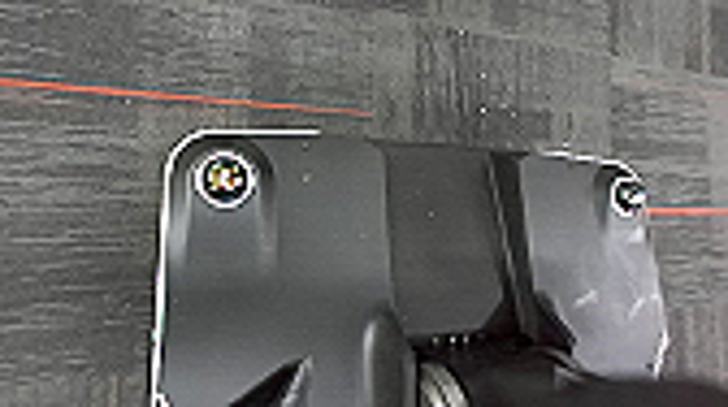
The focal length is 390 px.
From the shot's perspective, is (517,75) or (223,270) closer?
(223,270)

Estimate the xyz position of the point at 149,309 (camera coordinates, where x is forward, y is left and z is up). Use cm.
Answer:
(57.8, 31.3, -14.3)

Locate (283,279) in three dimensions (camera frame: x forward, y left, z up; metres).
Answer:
(0.380, 0.073, -0.064)

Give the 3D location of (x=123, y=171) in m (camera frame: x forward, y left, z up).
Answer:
(0.578, 0.351, 0.065)

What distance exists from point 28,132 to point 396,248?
53.6 centimetres

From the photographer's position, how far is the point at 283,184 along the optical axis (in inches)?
15.65

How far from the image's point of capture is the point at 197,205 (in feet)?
1.179

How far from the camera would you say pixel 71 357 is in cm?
54.0

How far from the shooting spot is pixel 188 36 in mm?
618

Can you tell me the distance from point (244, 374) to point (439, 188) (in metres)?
0.318

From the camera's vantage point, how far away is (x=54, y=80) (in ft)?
1.814

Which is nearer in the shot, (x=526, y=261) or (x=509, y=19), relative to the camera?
(x=526, y=261)

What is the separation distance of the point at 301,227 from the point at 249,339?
0.386ft

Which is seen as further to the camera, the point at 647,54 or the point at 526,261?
the point at 647,54

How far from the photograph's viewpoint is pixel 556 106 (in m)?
0.884

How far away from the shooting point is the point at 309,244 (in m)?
0.395

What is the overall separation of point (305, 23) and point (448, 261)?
489 mm

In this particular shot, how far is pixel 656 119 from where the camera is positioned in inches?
38.97

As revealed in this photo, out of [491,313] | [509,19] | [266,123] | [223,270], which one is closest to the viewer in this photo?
[223,270]

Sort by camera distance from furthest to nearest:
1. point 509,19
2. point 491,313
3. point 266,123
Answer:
point 509,19
point 266,123
point 491,313

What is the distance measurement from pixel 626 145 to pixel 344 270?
0.899 m

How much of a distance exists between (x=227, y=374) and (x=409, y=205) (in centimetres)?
27.6

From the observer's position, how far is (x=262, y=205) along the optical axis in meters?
0.383
